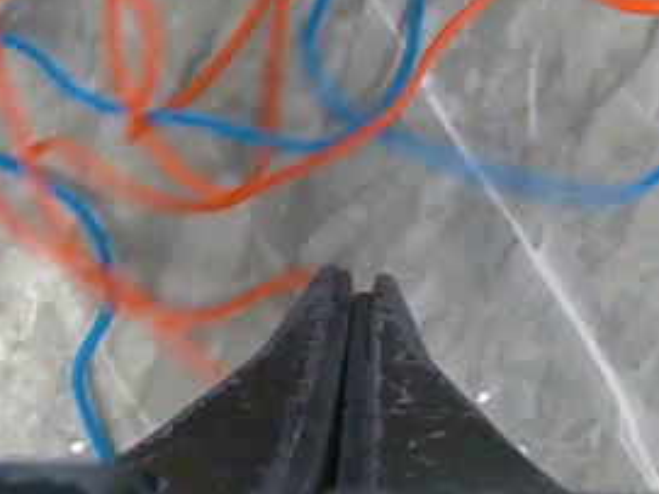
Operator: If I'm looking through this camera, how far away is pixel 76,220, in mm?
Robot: 191 millimeters
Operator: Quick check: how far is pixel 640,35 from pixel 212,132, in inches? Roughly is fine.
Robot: 3 inches
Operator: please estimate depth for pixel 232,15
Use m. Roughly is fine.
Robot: 0.19 meters
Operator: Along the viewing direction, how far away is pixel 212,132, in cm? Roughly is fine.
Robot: 19 centimeters
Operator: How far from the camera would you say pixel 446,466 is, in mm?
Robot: 82 millimeters
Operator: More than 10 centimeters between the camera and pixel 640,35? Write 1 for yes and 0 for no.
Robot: 1
